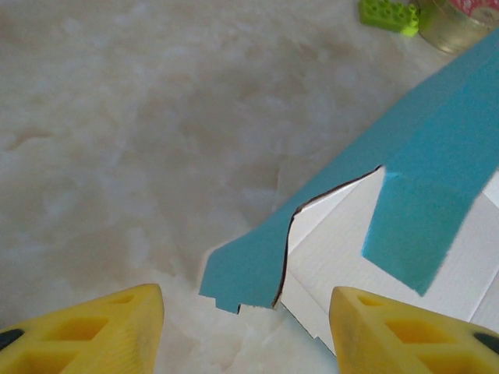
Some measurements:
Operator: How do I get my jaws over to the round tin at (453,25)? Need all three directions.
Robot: Right 21.2 cm / up 8.7 cm / forward 28.8 cm
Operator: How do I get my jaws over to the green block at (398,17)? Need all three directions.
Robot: Right 15.8 cm / up 9.5 cm / forward 29.8 cm
